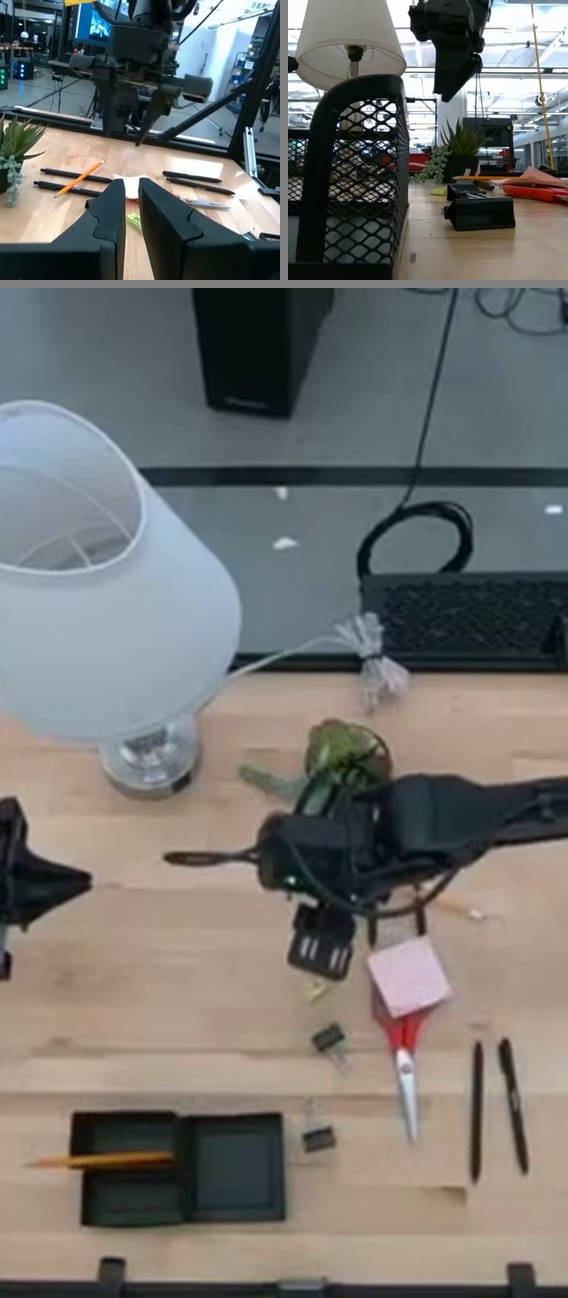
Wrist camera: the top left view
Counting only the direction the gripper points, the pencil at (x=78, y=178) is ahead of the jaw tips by 32.1 centimetres.
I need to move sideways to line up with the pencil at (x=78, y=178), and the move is 6.2 centimetres to the left.
